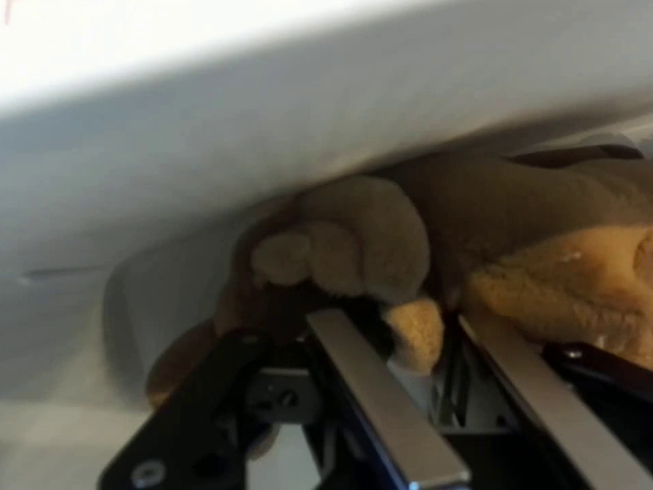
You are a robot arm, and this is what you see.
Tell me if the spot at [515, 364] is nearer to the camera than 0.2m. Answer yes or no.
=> yes
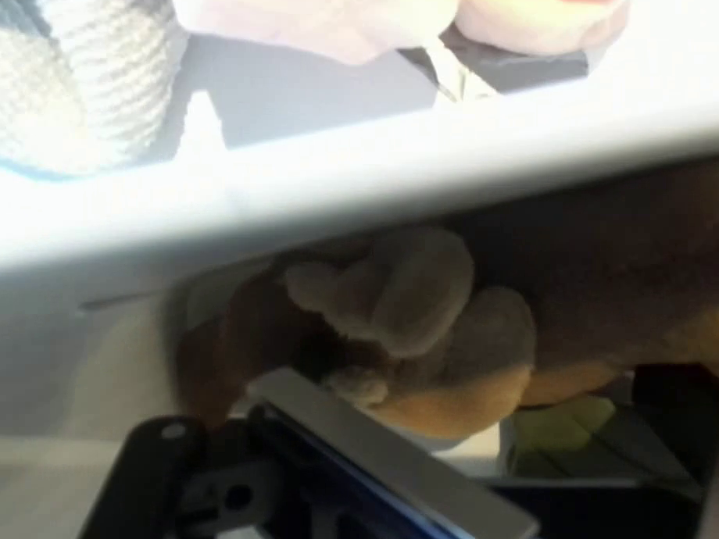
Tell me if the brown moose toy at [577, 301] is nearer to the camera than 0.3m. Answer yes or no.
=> yes
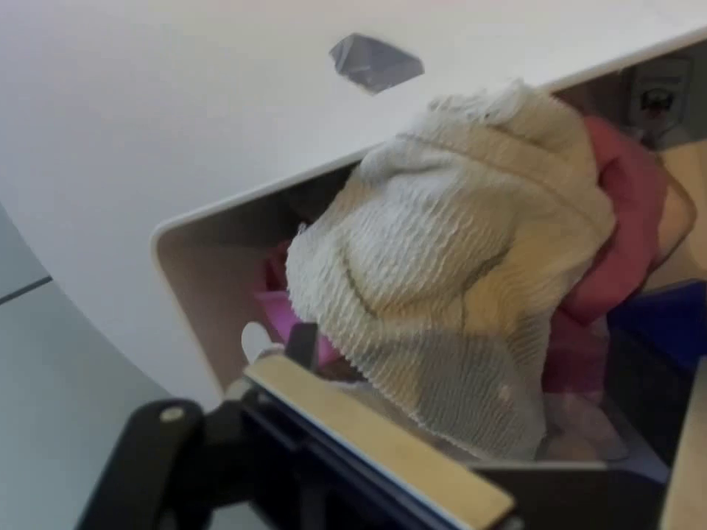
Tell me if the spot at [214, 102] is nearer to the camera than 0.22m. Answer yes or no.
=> no
